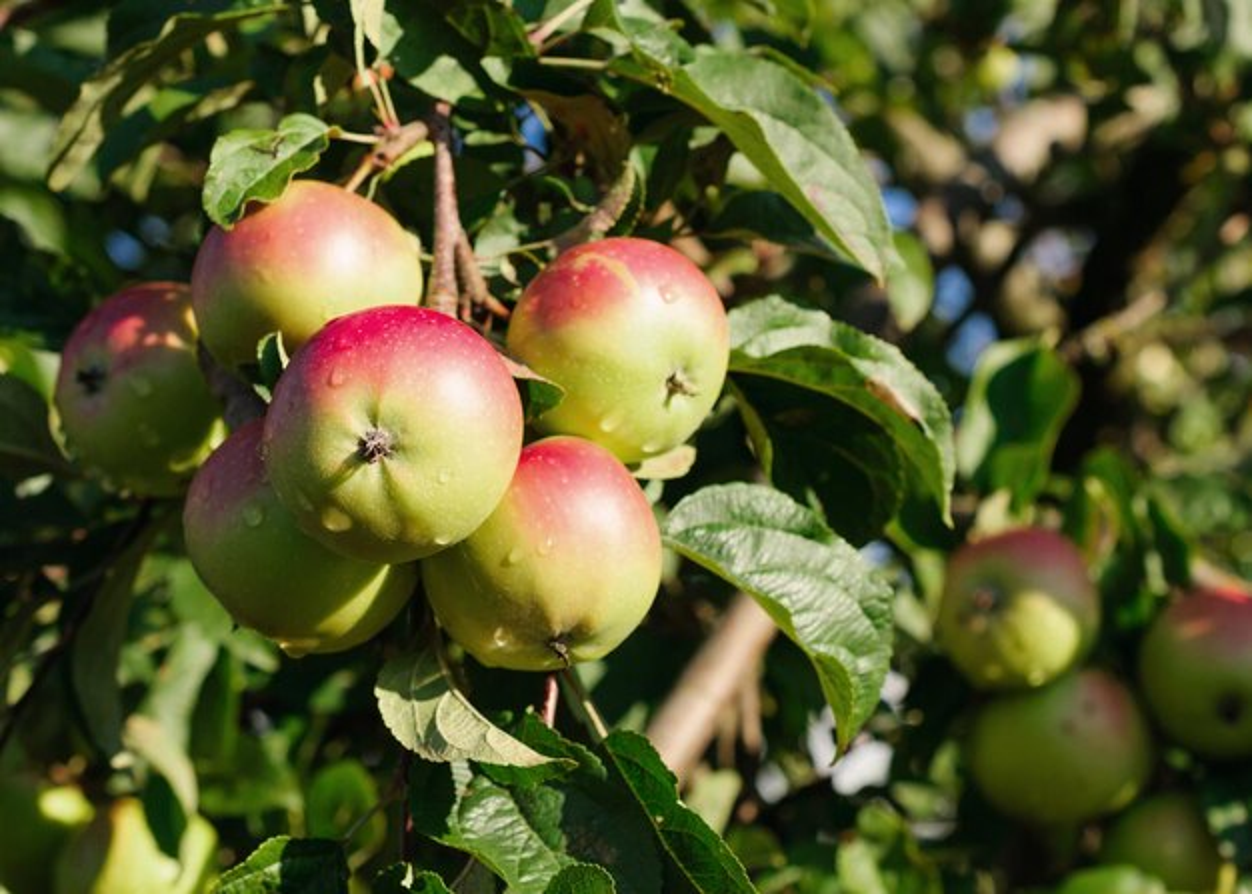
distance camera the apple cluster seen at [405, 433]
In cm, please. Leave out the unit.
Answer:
57.3
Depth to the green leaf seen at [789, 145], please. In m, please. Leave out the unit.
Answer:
0.697
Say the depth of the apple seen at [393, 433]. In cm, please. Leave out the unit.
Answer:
57.2
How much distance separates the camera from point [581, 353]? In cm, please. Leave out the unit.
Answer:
62.1
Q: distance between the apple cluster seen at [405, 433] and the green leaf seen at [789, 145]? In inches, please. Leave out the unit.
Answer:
7.4
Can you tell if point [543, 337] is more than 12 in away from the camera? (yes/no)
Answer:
Yes.
